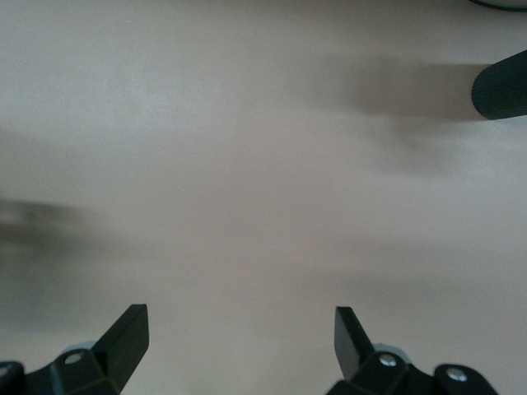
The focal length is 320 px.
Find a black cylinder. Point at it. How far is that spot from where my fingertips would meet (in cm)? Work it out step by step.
Where the fingertips would meet: at (244, 314), depth ≈ 16.4 cm
Black cylinder: at (500, 85), depth ≈ 46.9 cm
Forward = object depth - fingertip depth = 46.9 - 16.4 = 30.5 cm
Right of the fingertips ≈ 35.9 cm
Down from the fingertips ≈ -22.7 cm
Distance = sqrt(forward^2 + right^2 + down^2) = sqrt(30.5^2 + 35.9^2 + (-22.7)^2) = 52.3 cm
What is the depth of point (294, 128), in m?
0.567
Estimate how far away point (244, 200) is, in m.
0.587
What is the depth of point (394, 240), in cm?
59.1
